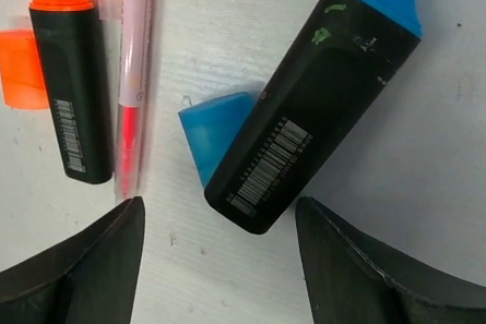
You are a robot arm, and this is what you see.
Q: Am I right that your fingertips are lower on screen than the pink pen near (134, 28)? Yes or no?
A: Yes.
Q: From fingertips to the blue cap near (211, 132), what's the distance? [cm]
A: About 2.0 centimetres straight-line.
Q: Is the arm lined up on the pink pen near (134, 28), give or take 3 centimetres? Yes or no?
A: no
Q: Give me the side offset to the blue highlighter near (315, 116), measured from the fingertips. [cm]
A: Just about 2.5 centimetres to the right.
